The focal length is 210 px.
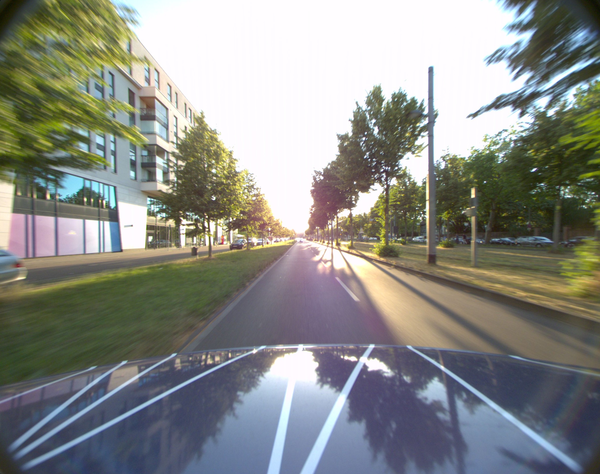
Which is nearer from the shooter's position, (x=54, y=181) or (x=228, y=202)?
(x=54, y=181)

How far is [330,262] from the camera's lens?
1376 cm

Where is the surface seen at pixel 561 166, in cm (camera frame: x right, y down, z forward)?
(1641, -462, 1330)

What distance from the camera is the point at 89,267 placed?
12.3 metres

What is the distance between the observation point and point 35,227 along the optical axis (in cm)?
1535

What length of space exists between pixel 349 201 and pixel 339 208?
122cm

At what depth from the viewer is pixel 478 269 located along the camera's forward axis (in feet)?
30.1

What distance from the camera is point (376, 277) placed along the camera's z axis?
8.35m

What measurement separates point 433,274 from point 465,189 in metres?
20.5

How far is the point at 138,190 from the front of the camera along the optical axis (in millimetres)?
24931

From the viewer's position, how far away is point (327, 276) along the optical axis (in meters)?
8.74

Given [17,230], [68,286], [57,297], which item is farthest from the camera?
[17,230]

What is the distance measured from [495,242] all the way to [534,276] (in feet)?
107

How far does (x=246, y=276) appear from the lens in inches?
304

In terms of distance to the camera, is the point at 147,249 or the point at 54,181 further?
the point at 147,249

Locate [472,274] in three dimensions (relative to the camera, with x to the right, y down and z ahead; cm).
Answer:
(632, 129, 776)

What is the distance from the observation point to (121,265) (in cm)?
1304

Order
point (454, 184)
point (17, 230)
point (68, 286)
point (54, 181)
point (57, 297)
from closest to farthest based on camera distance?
1. point (57, 297)
2. point (54, 181)
3. point (68, 286)
4. point (17, 230)
5. point (454, 184)

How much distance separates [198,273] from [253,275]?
8.51 ft

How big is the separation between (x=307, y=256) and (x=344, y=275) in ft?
33.6

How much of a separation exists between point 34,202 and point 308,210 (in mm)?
36043

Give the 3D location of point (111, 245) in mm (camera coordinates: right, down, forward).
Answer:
(-19301, 619, 21406)

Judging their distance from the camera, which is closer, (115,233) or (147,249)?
(115,233)
